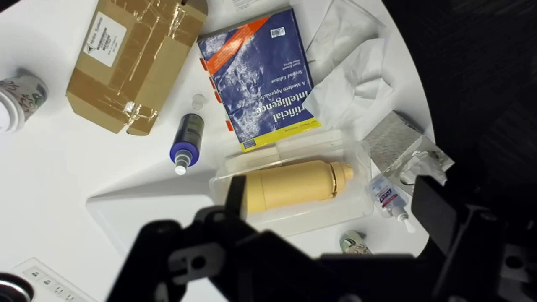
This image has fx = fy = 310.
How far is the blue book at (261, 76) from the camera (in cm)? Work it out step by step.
Physical size ≈ 24.1 cm
Endpoints: (243, 23), (282, 138)
Size in the image = √((282 - 243)² + (138 - 23)²) = 121 px
Depth = focal length · physical size / size in the image = 310 · 24.1 / 121 = 61.7 cm
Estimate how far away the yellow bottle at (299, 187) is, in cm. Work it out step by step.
Physical size ≈ 8.8 cm
Endpoints: (295, 164), (302, 202)
Size in the image = √((302 - 295)² + (202 - 164)²) = 39 px
Depth = focal length · physical size / size in the image = 310 · 8.8 / 39 = 69.9 cm
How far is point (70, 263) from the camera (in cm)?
84.7
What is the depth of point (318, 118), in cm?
65.4
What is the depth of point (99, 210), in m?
0.711
